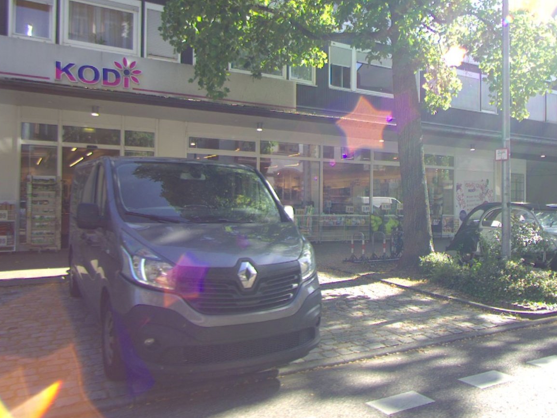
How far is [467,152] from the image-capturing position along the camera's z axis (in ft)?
62.9

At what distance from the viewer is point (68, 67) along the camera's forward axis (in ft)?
33.5

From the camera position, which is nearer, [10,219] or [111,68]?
[111,68]

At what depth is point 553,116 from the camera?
72.6ft

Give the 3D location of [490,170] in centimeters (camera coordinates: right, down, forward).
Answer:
(913, -157, 1992)

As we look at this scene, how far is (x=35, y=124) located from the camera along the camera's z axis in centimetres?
1354

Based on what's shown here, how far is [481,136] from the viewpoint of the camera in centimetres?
1663

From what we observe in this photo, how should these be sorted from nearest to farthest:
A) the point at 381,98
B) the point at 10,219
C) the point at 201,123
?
the point at 10,219, the point at 201,123, the point at 381,98

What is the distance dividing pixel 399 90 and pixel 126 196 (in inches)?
250

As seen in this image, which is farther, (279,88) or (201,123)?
(201,123)

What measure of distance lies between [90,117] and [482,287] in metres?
10.1

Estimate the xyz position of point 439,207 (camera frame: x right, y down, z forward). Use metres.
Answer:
(6.56, -0.07, 18.95)

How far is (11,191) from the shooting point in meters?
11.6

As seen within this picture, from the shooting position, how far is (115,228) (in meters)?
4.00

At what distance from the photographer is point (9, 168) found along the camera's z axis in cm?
1158

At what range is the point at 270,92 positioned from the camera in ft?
41.0

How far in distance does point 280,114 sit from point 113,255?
372 inches

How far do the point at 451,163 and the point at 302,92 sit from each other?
7239 mm

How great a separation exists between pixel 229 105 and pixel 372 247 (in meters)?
5.38

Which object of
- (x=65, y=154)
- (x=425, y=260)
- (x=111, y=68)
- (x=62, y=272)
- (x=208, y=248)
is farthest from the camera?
(x=65, y=154)

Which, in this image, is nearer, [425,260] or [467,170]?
[425,260]

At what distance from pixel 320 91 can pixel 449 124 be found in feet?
20.3

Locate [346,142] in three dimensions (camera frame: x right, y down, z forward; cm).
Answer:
(238, -222, 1624)
